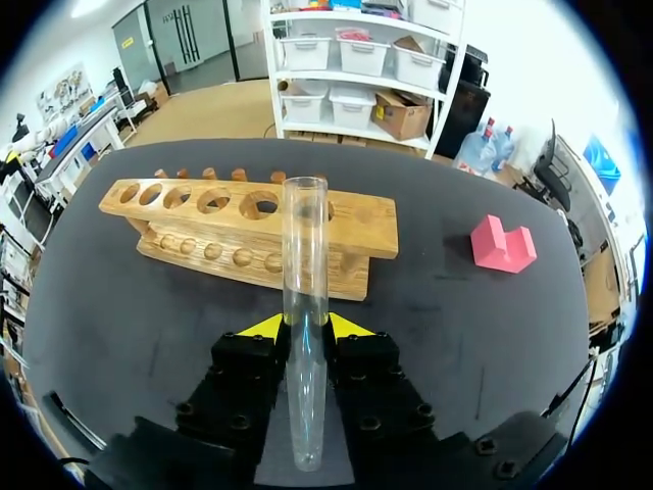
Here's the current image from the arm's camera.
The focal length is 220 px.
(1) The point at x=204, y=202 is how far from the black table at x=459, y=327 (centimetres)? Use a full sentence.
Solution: As the crow flies, the black table at x=459, y=327 to the point at x=204, y=202 is 23.0 cm.
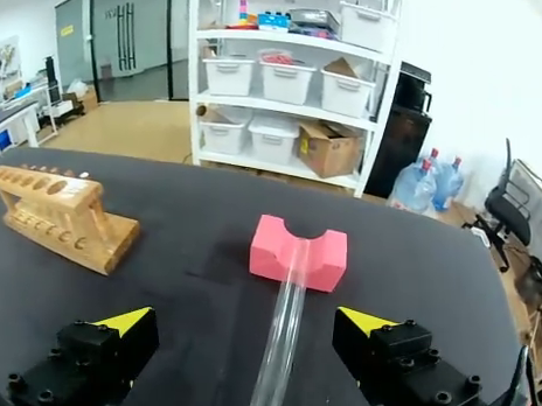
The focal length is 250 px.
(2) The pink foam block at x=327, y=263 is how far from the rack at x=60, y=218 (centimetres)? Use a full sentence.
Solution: As the crow flies, the rack at x=60, y=218 to the pink foam block at x=327, y=263 is 28.2 cm.
